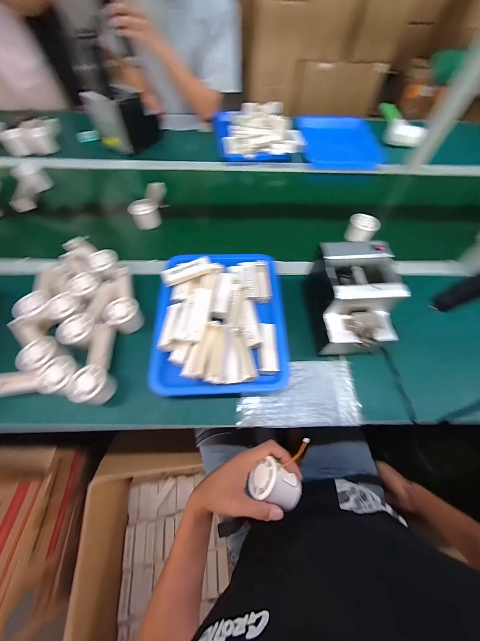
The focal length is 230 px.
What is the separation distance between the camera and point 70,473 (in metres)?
0.668

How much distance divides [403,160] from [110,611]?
69.18 inches

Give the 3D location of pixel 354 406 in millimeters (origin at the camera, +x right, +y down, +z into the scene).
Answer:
(220, 165, 447)

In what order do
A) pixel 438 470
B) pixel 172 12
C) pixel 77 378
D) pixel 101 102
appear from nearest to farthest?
pixel 77 378 → pixel 438 470 → pixel 101 102 → pixel 172 12

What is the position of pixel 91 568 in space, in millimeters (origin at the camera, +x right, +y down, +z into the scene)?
(-393, 654, 615)

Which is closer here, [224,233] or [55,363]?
[55,363]

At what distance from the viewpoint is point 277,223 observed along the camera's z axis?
970 millimetres

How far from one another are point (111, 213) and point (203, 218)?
0.729m

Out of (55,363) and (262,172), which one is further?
(262,172)

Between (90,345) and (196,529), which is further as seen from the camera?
(90,345)

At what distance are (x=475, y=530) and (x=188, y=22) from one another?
1538mm

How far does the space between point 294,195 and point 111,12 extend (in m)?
0.749

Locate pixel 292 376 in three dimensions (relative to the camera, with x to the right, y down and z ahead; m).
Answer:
(0.107, 0.113, 0.469)

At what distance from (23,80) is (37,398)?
4.630 ft

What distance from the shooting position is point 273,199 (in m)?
0.927

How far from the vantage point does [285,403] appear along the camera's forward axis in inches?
17.57

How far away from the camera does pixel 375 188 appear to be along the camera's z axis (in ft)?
2.925

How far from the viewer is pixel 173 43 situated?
866mm

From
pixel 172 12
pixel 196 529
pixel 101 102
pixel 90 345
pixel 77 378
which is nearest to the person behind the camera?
pixel 196 529

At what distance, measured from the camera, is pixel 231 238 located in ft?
3.404

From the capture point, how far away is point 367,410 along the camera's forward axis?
0.490 meters

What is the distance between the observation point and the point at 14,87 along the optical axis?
102.0cm

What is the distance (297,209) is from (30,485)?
1.143 m
